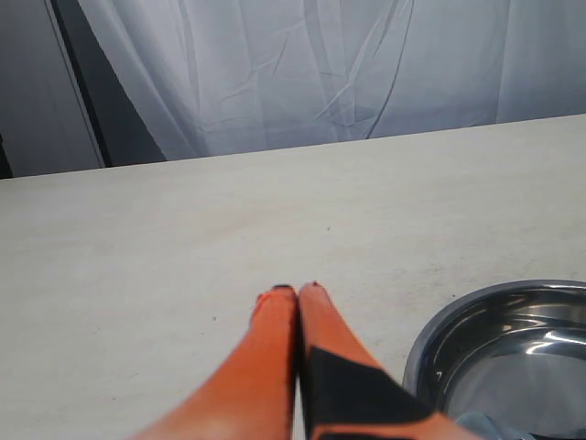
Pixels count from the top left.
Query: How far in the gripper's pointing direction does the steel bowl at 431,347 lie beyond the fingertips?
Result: 14.9cm
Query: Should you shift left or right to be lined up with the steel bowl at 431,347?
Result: right
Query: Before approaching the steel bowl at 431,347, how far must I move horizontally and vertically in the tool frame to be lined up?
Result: 9.2cm right, then 12.8cm down
